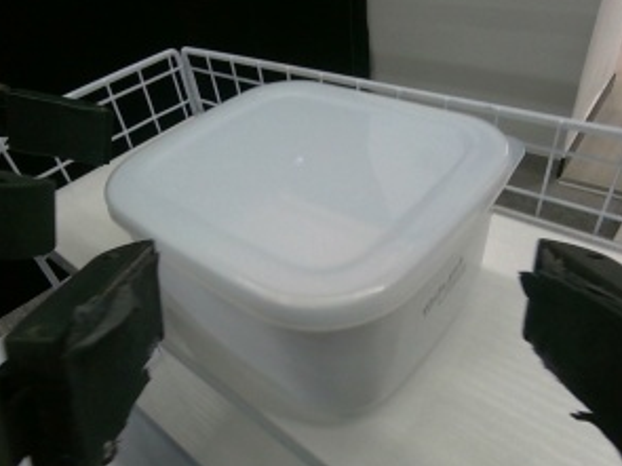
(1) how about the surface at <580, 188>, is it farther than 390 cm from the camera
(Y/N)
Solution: N.
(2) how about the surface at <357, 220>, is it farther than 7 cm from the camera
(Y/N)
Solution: Y.
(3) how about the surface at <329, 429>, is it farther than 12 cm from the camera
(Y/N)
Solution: Y.
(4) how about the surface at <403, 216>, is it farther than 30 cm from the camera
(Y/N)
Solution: N.
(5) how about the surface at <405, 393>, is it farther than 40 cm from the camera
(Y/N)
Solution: N.
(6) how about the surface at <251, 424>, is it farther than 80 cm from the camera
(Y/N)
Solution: N.
